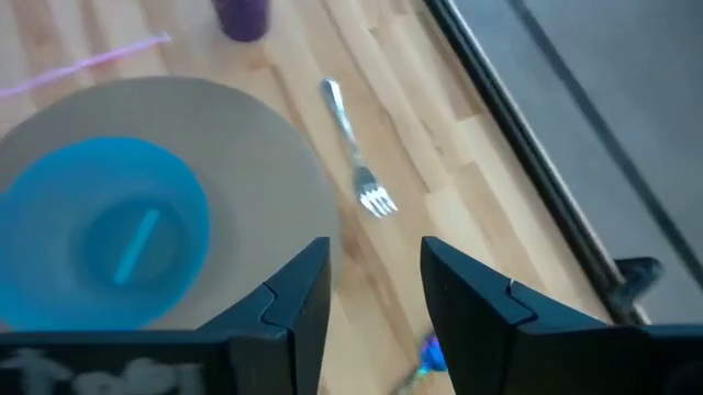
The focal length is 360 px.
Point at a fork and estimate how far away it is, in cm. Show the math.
Pixel: (371, 193)
Opposite edges: (321, 83), (383, 215)
Span in the image = sqrt((383 - 321)**2 + (215 - 83)**2) = 146 px
True span ~ 17.9 cm
Distance = focal length * true span / span in the image = 360 * 17.9 / 146 = 44.1 cm
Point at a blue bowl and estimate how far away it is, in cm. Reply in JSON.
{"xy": [105, 215], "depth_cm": 35.4}
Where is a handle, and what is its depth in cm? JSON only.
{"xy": [331, 87], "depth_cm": 43.7}
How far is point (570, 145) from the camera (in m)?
1.51
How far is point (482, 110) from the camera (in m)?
0.46
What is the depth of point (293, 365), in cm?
6.0
